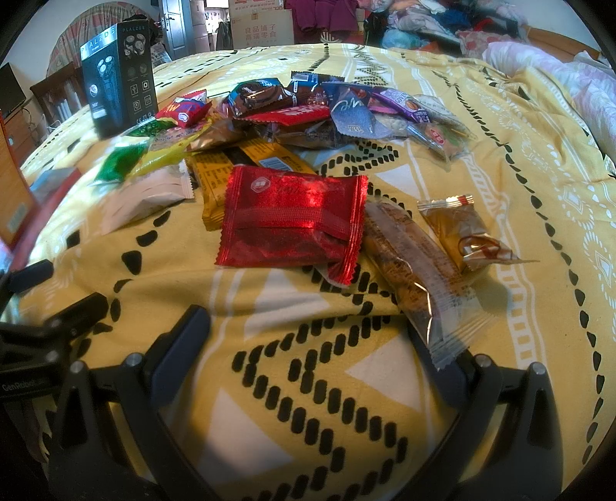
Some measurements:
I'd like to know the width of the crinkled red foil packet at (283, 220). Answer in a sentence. That'd be about 1.9 inches.
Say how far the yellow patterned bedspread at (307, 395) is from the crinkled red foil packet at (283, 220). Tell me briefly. About 3.0 inches apart.
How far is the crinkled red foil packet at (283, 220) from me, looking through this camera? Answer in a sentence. It's about 4.3 inches away.
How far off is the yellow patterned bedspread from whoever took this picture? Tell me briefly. Approximately 3.0 inches.
